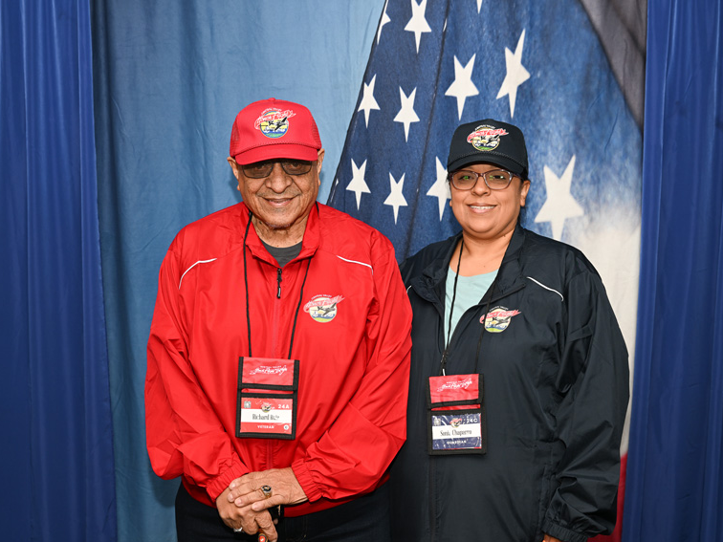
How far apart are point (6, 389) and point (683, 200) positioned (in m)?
2.37

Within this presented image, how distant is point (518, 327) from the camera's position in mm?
1652

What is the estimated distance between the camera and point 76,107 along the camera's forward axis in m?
2.14

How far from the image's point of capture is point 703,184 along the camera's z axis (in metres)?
2.02

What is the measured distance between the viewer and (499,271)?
1.72m

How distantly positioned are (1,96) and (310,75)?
1.07m

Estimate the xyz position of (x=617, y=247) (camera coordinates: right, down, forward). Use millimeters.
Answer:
(855, -80, 2132)

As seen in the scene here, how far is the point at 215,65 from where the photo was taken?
90.4 inches

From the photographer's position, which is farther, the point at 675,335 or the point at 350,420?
the point at 675,335

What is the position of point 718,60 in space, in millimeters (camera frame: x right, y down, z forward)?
(1113, -656, 1995)

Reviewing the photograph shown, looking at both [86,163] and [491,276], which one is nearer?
[491,276]

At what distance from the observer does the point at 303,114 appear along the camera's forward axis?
1.63m

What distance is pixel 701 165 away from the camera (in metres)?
2.02

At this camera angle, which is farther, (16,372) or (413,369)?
(16,372)

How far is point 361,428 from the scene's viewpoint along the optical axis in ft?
5.04

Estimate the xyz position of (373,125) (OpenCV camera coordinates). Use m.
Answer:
(0.04, -0.53, 2.30)

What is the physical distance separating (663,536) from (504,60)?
165 cm

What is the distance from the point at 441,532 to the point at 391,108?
1.42m

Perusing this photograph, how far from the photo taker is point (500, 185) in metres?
1.75

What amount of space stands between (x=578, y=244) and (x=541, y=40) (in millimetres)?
695

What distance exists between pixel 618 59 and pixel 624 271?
69 cm
